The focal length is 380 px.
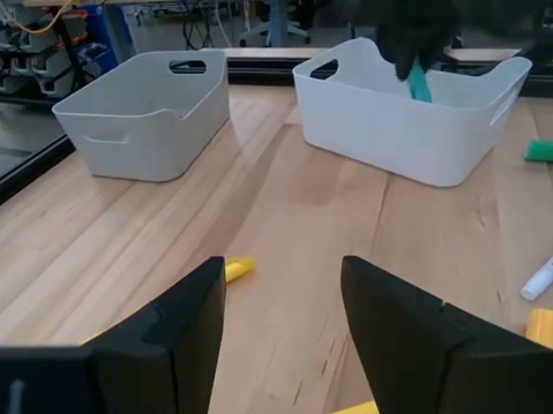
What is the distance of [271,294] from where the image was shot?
0.27 meters

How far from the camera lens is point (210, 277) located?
88mm

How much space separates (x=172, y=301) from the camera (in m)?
0.07

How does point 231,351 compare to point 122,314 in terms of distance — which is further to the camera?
point 122,314

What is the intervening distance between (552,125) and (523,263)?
0.770 ft

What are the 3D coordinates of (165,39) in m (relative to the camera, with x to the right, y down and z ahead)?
(-1.021, -1.536, 3.377)

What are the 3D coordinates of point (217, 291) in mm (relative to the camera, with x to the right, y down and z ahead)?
(-14, 20, 89)

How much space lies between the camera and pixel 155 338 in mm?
60

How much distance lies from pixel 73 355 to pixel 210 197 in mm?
343

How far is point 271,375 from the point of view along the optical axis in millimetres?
224

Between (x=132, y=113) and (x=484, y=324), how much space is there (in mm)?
512

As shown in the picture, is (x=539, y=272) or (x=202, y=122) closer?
(x=539, y=272)

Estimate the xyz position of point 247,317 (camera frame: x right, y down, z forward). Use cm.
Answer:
(-2.0, 7.7, 25.8)

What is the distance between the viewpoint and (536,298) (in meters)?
0.26

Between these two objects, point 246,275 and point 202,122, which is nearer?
point 246,275

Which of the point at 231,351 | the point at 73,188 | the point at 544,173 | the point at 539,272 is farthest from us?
the point at 73,188

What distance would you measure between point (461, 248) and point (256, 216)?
0.553 ft

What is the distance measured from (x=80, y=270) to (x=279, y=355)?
187 millimetres

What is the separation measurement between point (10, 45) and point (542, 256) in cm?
331.9

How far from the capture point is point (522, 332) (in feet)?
0.78

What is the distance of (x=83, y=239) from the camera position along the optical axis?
33.7cm

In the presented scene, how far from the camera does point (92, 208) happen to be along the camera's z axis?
0.37 metres

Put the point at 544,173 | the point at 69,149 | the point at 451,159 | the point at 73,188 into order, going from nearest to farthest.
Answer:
the point at 451,159, the point at 544,173, the point at 73,188, the point at 69,149
